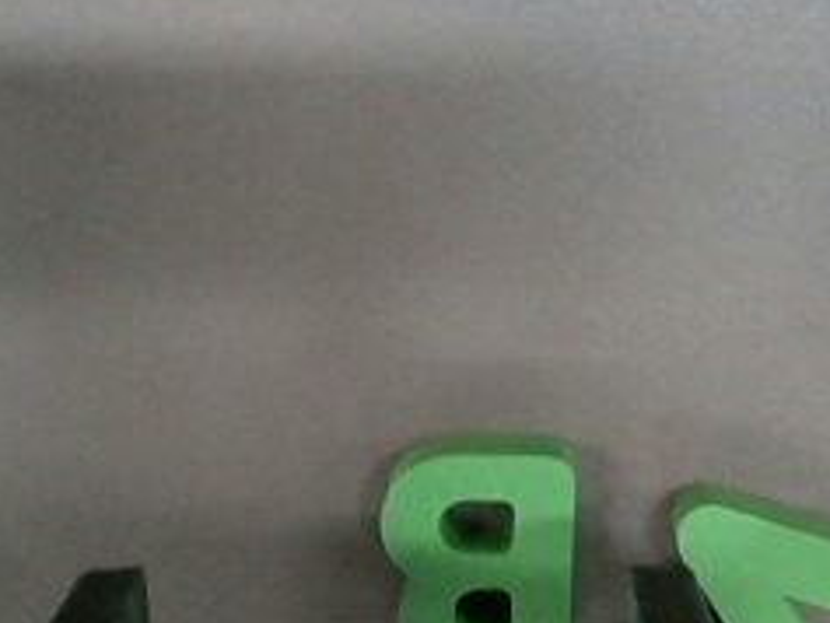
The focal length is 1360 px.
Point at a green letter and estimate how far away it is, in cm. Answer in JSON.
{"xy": [481, 505], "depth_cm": 17.7}
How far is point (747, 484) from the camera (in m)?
0.180
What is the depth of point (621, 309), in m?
0.177
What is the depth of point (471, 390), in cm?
17.8
